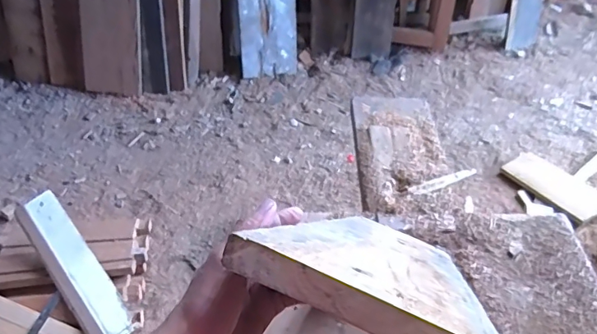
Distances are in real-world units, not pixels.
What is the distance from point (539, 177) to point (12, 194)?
6.858 ft

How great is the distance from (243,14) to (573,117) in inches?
62.85

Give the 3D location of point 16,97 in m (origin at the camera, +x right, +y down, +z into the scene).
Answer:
(-1.359, -0.337, 2.186)

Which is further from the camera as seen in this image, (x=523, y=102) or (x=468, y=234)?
(x=523, y=102)

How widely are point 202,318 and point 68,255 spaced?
1323 millimetres

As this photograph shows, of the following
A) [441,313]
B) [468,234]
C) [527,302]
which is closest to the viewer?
[441,313]

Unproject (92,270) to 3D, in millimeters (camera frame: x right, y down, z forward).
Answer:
(-666, 335, 1458)

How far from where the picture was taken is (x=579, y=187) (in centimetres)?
177.7

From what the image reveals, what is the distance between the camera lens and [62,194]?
179.3cm

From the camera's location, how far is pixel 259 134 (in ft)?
6.786

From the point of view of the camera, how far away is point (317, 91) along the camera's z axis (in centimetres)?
228.3

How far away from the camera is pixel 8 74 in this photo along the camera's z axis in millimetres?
2291

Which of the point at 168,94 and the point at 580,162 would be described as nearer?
the point at 580,162

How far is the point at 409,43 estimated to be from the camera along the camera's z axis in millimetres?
2435

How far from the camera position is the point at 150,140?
80.13 inches

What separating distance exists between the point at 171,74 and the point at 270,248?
6.805 ft

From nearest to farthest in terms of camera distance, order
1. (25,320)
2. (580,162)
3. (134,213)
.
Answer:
(25,320)
(134,213)
(580,162)

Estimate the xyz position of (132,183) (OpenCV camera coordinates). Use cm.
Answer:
(-67.8, 6.8, 185.9)

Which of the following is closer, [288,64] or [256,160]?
[256,160]

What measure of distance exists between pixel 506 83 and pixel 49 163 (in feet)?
7.087

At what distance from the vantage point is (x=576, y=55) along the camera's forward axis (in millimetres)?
2464

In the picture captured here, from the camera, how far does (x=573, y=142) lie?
2.049 meters

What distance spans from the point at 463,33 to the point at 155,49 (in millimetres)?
1602
